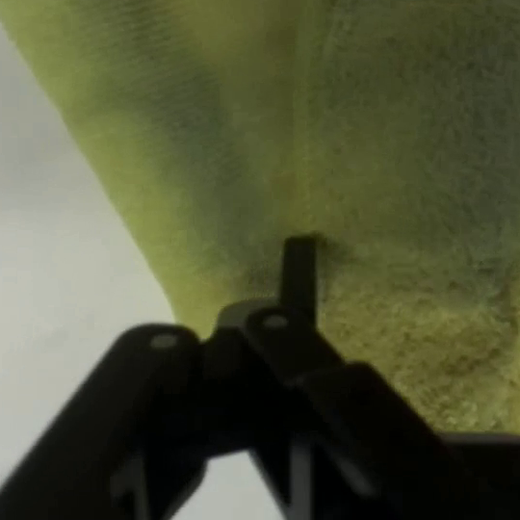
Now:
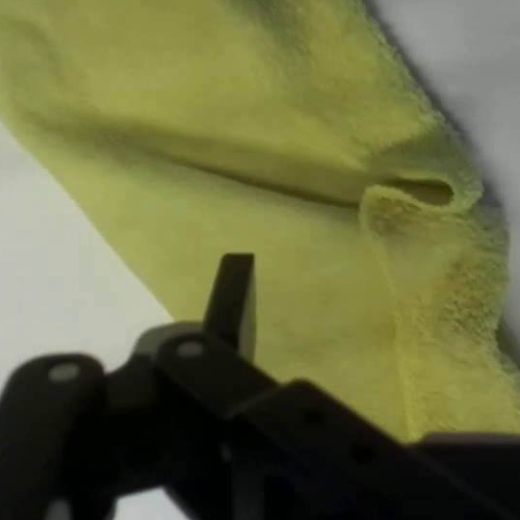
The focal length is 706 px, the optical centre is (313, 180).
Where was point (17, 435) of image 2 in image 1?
on the gripper
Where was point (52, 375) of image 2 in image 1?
on the gripper
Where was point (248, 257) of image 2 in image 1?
on the gripper
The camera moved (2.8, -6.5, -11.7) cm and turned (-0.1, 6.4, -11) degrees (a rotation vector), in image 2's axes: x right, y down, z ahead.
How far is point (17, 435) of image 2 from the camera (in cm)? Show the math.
In image 1: it moves with the camera, so can't triangulate
Depth ≈ 9.3 cm
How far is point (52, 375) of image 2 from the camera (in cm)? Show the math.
In image 1: it moves with the camera, so can't triangulate
Depth ≈ 10.4 cm
